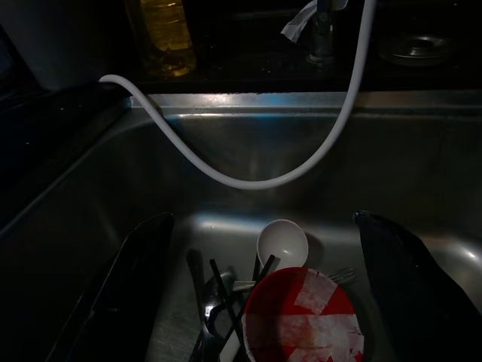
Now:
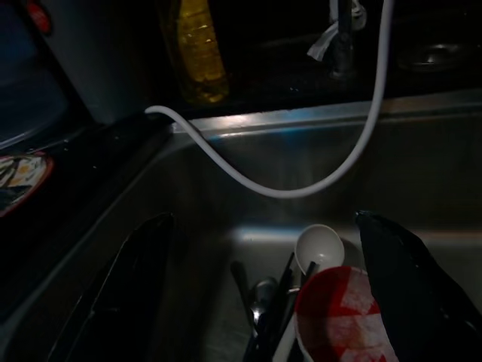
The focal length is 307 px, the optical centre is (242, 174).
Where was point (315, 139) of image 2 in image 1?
[284, 128]
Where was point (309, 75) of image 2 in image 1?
[284, 56]
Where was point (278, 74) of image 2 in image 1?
[251, 51]
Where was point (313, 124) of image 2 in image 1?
[283, 111]
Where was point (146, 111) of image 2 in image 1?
[100, 80]
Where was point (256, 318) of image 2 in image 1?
[207, 312]
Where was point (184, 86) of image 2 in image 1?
[145, 55]
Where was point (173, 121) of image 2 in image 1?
[130, 95]
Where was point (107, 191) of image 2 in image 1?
[42, 172]
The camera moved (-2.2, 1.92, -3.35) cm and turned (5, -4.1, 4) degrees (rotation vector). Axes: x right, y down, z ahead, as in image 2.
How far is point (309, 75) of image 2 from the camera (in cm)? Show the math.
In image 1: (284, 56)
Lens distortion: small
With the camera's turn undone = (284, 56) rotated by (-5, 4.1, -4) degrees = (298, 81)
Shift in x = 298 - 309 = -11 px
Pixels from centre = 298 - 242 = 56 px
Depth = (focal length * move right - pixels from centre * move ahead) / shift = (307 * (-2.2) - 56 * (-3.35)) / (-11) = (-675.4 - (-187.6)) / (-11) = -487.8 / (-11) = 44.3 cm
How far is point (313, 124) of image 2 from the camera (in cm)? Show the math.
In image 1: (283, 111)
Lens distortion: small
With the camera's turn undone = (283, 111) rotated by (-5, 4.1, -4) degrees = (301, 134)
Shift in x = 301 - 313 = -12 px
Pixels from centre = 301 - 242 = 59 px
Depth = (focal length * move right - pixels from centre * move ahead) / shift = (307 * (-2.2) - 59 * (-3.35)) / (-12) = (-675.4 - (-197.65)) / (-12) = -477.75 / (-12) = 39.8 cm
